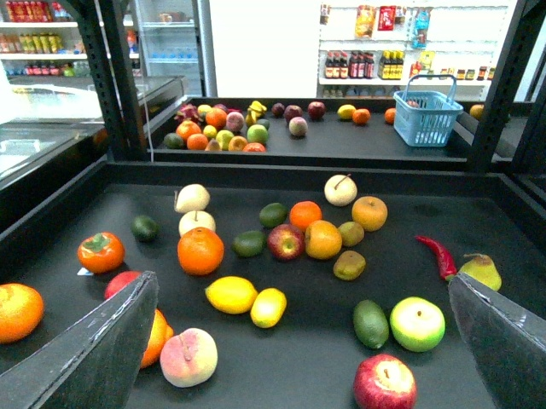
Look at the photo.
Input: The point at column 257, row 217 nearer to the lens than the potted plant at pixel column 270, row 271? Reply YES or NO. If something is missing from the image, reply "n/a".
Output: n/a
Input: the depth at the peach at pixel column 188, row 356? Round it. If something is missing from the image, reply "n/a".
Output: 49 cm
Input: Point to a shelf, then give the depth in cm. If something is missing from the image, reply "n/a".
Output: column 316, row 345, 57 cm
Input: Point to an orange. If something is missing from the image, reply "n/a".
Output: column 200, row 250
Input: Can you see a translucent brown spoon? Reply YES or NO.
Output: NO
